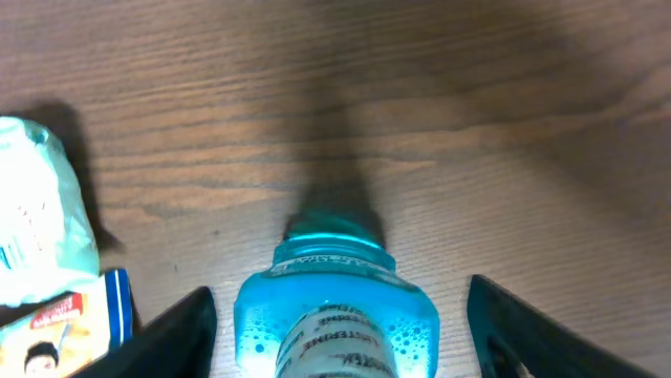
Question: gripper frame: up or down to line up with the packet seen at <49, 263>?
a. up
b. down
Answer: b

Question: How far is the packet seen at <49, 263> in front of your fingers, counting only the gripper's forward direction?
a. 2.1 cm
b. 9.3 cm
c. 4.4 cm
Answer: b

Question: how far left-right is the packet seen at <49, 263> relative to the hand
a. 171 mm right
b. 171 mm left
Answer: b

